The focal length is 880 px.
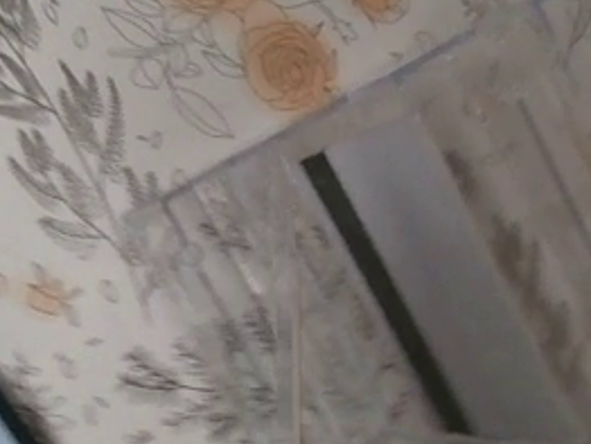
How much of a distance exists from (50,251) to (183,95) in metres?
0.058

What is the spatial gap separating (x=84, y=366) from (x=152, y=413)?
0.077ft

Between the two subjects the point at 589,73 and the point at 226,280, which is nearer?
the point at 226,280

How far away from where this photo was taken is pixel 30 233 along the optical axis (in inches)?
9.34

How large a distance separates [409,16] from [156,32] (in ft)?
0.268

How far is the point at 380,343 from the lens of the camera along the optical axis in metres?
0.272

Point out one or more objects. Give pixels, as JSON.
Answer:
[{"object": "credit card", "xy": [296, 424]}, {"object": "clear plastic tray", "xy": [571, 84]}]

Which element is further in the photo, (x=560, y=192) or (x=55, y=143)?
(x=560, y=192)

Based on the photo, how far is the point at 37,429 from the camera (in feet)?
0.771

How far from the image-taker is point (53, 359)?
0.779 ft

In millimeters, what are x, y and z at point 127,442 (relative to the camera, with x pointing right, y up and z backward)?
(-47, -62, -243)

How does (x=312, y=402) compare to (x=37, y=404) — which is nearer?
(x=37, y=404)

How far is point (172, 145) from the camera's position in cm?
25.2

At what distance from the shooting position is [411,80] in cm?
28.0

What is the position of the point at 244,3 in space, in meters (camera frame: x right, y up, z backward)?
(-0.015, 0.065, -0.262)

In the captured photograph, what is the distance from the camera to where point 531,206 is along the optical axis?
293 mm

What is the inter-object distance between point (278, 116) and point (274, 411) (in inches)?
3.44

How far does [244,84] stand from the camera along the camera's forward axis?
261 mm
